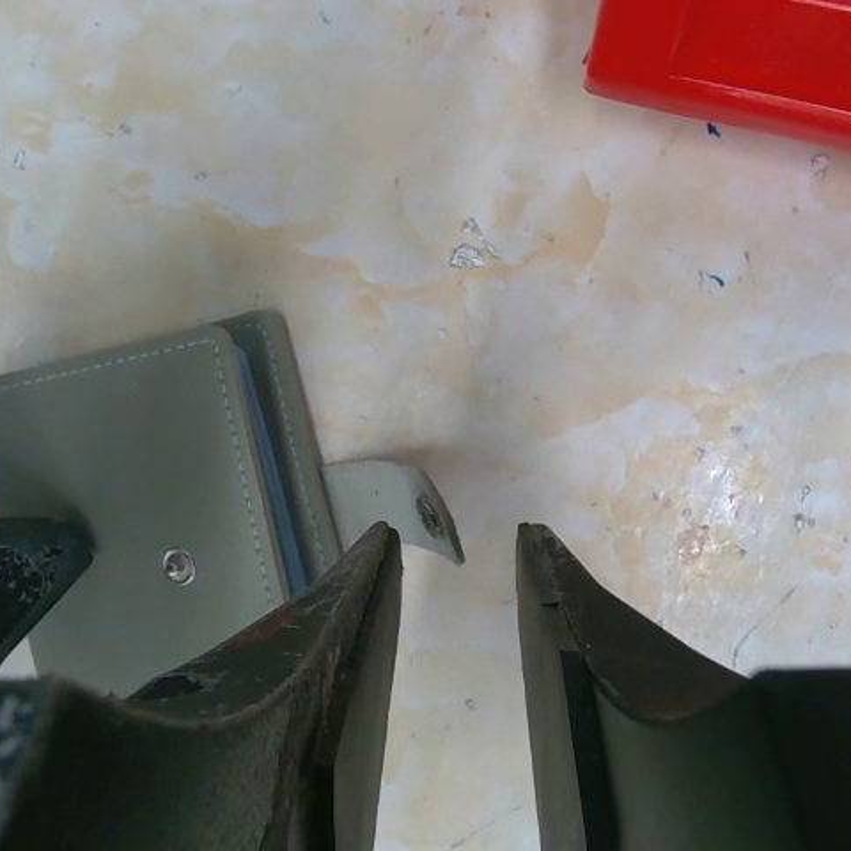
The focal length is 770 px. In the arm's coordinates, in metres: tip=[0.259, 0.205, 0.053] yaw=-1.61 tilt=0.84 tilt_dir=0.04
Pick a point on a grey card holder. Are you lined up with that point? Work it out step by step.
Grey card holder: pixel (144, 438)
Where the gripper would land if lowered vertically: (477, 508)
Offset right in the image ≈ -0.076 m
Offset up in the image ≈ 0.017 m
Image right, in the arm's axes = (cos(yaw), sin(yaw)) = (cos(-1.61), sin(-1.61)) = (-0.039, -0.999)
Image up, in the arm's axes = (-sin(yaw), cos(yaw)) = (0.999, -0.039)
Move = offset right · image right + offset up · image up = -0.076 · (-0.039, -0.999) + 0.017 · (0.999, -0.039) = (0.020, 0.075) m
Goal = tip + move = (0.259, 0.205) + (0.020, 0.075) = (0.279, 0.280) m
Length of the move = √(0.020² + 0.075²) = 0.078 m
Lined up (within 0.02 m)? 0.078 ≥ 0.02, so no
